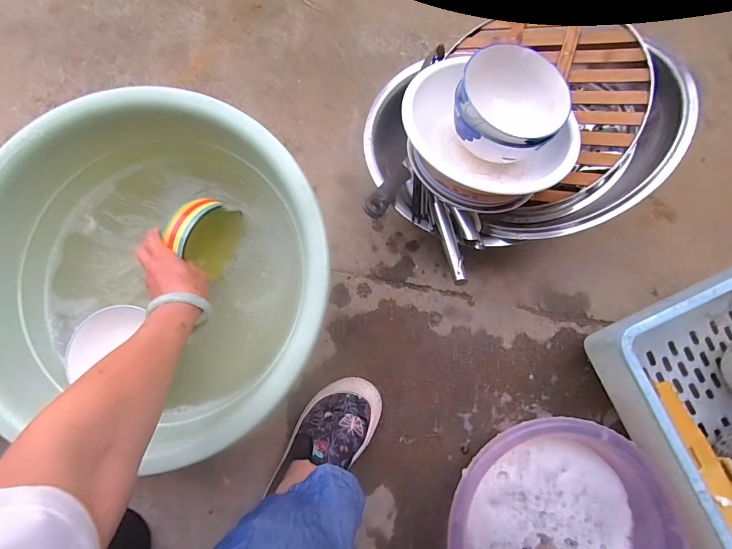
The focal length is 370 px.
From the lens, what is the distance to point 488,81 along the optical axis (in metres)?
0.449

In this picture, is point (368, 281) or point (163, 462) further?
point (368, 281)

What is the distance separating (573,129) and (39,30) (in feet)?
3.464

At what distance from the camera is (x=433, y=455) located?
57.8 centimetres

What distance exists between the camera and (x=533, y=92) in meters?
0.447

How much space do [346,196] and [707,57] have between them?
0.804 metres

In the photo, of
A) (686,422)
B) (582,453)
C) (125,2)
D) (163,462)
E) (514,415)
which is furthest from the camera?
(125,2)

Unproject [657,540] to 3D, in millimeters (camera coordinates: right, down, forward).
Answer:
(379, 346, 486)

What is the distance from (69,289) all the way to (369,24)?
0.741 m

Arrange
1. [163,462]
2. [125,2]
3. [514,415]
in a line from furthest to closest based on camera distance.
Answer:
1. [125,2]
2. [514,415]
3. [163,462]

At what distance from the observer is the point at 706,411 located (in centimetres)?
56.6

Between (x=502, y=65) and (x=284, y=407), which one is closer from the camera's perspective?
(x=502, y=65)

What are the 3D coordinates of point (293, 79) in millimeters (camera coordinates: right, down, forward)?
(-145, -392, 750)

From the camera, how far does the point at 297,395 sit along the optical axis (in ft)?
1.935

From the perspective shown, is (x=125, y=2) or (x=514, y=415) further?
(x=125, y=2)

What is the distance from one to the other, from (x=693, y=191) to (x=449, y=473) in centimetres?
65.7

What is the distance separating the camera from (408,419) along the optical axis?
23.12 inches

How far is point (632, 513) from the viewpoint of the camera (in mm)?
517

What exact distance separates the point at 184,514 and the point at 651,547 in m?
0.659

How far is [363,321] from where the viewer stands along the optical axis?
0.605 metres

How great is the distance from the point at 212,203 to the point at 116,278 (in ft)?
0.620

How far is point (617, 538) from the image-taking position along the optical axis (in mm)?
522

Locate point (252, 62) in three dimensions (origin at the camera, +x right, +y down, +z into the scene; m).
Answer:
(-0.231, -0.431, 0.761)
